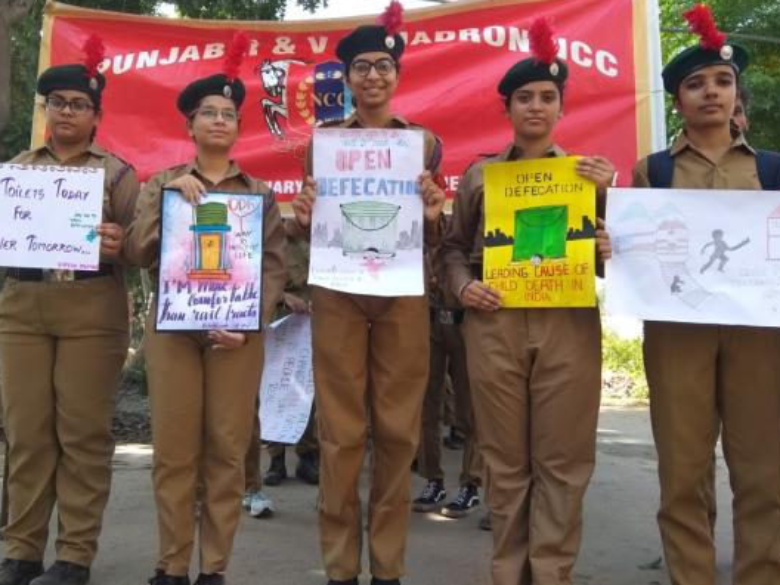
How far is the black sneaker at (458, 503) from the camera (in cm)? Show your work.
Edges: (478, 487), (448, 518)
True size parallel to the image plane: about 23.0 cm
Size in pixels = sqrt((478 - 448)^2 + (518 - 487)^2) = 43 px
Focal length: about 810 px
Depth = focal length * true size / size in pixels = 810 * 23.0 / 43 = 433.3 cm
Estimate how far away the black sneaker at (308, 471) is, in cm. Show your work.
Edges: (309, 453), (309, 484)
True size parallel to the image plane: about 19.5 cm
Size in pixels = 484 - 453 = 31 px
Depth = focal length * true size / size in pixels = 810 * 19.5 / 31 = 509.5 cm
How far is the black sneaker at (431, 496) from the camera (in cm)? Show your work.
Edges: (414, 499), (445, 499)
True size parallel to the image plane: about 17.6 cm
Size in pixels = 445 - 414 = 31 px
Depth = focal length * true size / size in pixels = 810 * 17.6 / 31 = 459.9 cm
